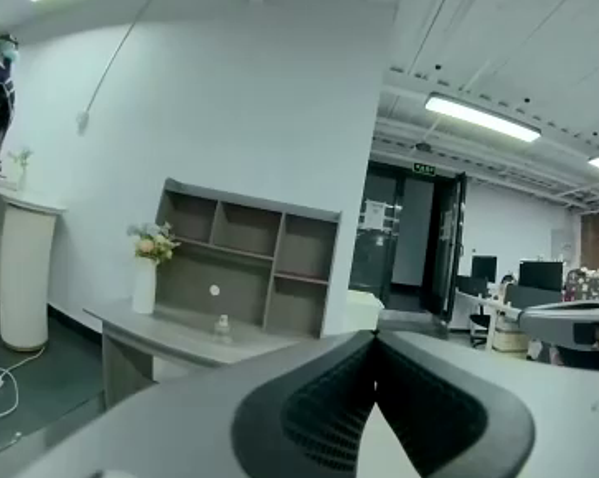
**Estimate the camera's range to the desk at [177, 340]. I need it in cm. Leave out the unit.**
88

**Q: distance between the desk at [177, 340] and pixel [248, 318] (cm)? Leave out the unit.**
40

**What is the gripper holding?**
The gripper doesn't appear to be holding anything.

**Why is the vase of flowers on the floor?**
The vase of flowers beside the shelves isn't on the floor; it's standing on the desk.

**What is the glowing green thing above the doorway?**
It looks like an exit sign.

